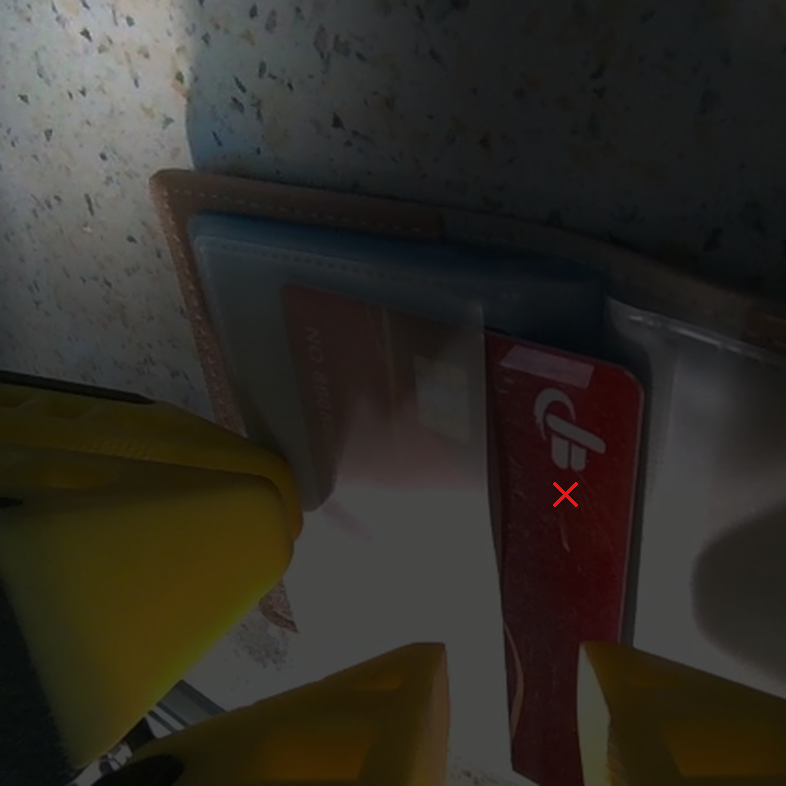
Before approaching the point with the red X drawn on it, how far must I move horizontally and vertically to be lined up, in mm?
right 6 mm; up 23 mm
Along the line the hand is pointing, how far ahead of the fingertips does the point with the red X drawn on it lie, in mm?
8 mm
